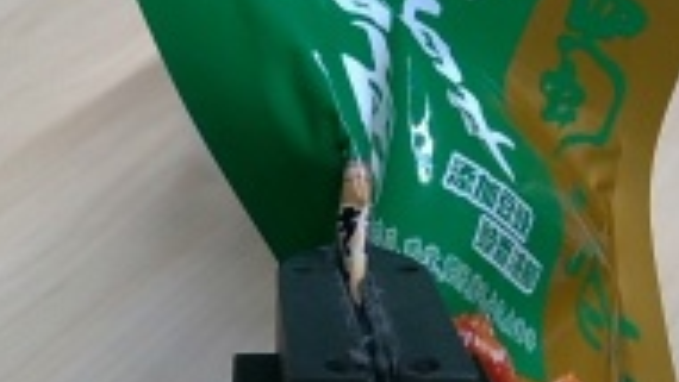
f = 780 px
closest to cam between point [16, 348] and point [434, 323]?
Point [434, 323]
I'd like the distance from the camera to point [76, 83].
15.1in
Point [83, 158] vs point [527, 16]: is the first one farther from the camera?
Yes
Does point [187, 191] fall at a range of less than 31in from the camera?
Yes
